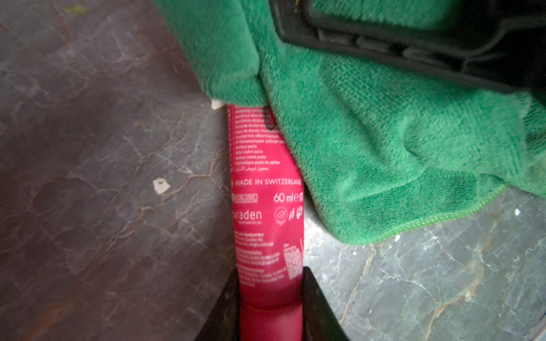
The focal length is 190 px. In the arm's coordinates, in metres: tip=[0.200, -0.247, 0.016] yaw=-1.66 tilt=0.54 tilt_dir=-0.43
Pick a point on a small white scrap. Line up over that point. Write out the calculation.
Small white scrap: at (160, 182)
Where the gripper would land: (271, 277)
Offset right in the image ~ -0.054 m
Offset up in the image ~ 0.044 m
Image right, in the arm's axes = (cos(yaw), sin(yaw)) = (cos(-1.66), sin(-1.66)) = (-0.089, -0.996)
Image up, in the arm's axes = (-sin(yaw), cos(yaw)) = (0.996, -0.089)
Move = offset right * image right + offset up * image up = -0.054 * (-0.089, -0.996) + 0.044 * (0.996, -0.089) = (0.049, 0.050) m
Goal = tip + move = (0.200, -0.247) + (0.049, 0.050) = (0.249, -0.197) m
Length of the move = sqrt(0.049**2 + 0.050**2) = 0.070 m
Lined up before the move (within 0.02 m)? 0.070 >= 0.02, so no
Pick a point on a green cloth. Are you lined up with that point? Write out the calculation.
Green cloth: at (408, 147)
Where the gripper would land: (271, 277)
Offset right in the image ~ 0.055 m
Offset up in the image ~ 0.059 m
Image right, in the arm's axes = (cos(yaw), sin(yaw)) = (cos(-1.66), sin(-1.66)) = (-0.089, -0.996)
Image up, in the arm's axes = (-sin(yaw), cos(yaw)) = (0.996, -0.089)
Move = offset right * image right + offset up * image up = 0.055 * (-0.089, -0.996) + 0.059 * (0.996, -0.089) = (0.054, -0.060) m
Goal = tip + move = (0.200, -0.247) + (0.054, -0.060) = (0.254, -0.307) m
Length of the move = sqrt(0.054**2 + (-0.060)**2) = 0.081 m
Lined up (within 0.02 m)? 0.081 >= 0.02, so no
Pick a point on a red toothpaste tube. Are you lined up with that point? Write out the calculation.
Red toothpaste tube: at (266, 179)
Where the gripper would land: (271, 277)
Offset right in the image ~ -0.006 m
Offset up in the image ~ 0.046 m
Image right, in the arm's axes = (cos(yaw), sin(yaw)) = (cos(-1.66), sin(-1.66)) = (-0.089, -0.996)
Image up, in the arm's axes = (-sin(yaw), cos(yaw)) = (0.996, -0.089)
Move = offset right * image right + offset up * image up = -0.006 * (-0.089, -0.996) + 0.046 * (0.996, -0.089) = (0.046, 0.002) m
Goal = tip + move = (0.200, -0.247) + (0.046, 0.002) = (0.246, -0.245) m
Length of the move = sqrt(0.046**2 + 0.002**2) = 0.046 m
Lined up (within 0.02 m)? 0.046 >= 0.02, so no
